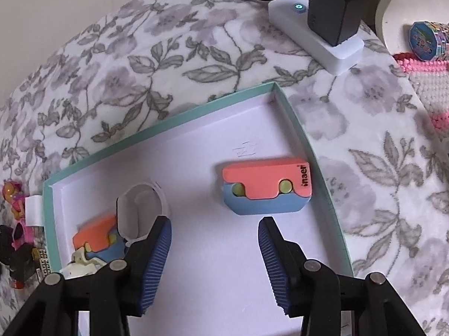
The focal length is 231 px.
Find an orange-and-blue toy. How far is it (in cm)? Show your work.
Location: (266, 186)
Edge pixels: (221, 190), (311, 183)
Size in the image = √((311 - 221)² + (190 - 183)²) = 90 px
True size ≈ 7.1 cm
Depth = focal length × true size / size in the image = 231 × 7.1 / 90 = 18.2 cm
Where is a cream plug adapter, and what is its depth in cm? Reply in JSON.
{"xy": [79, 268], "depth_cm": 18.1}
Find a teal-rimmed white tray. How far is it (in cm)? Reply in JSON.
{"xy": [328, 198], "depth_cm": 15.5}
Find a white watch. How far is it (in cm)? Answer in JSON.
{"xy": [141, 208], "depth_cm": 22.0}
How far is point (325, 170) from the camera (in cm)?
18.6
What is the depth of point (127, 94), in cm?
26.7
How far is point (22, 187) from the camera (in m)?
0.293
